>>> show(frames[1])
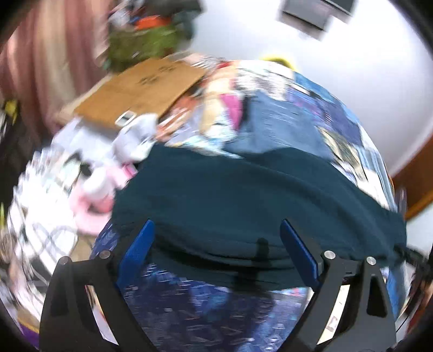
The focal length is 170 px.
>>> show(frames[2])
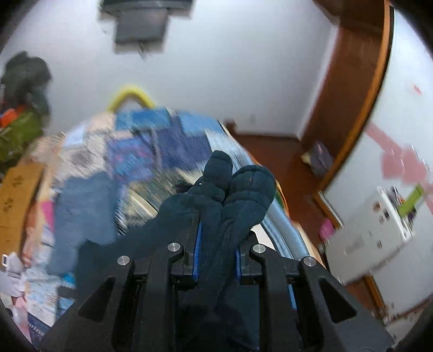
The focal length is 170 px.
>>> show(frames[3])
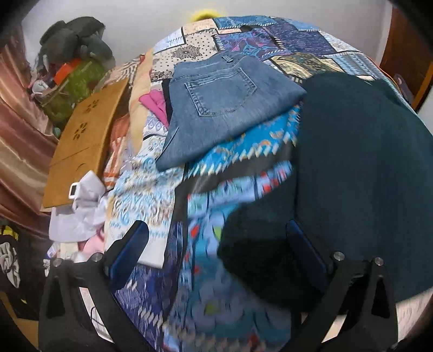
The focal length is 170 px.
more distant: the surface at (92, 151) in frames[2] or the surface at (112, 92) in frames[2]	The surface at (112, 92) in frames[2]
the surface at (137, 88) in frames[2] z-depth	113.6cm
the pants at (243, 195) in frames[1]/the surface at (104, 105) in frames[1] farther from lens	The surface at (104, 105) in frames[1]
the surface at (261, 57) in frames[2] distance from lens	126.7cm
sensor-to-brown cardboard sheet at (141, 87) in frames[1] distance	47.7cm
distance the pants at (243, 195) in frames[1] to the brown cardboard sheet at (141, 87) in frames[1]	52.0cm
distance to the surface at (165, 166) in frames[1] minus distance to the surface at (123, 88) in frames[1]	-22.9cm
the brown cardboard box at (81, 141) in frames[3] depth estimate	39.0cm
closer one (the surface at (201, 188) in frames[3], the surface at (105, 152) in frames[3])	The surface at (201, 188) in frames[3]
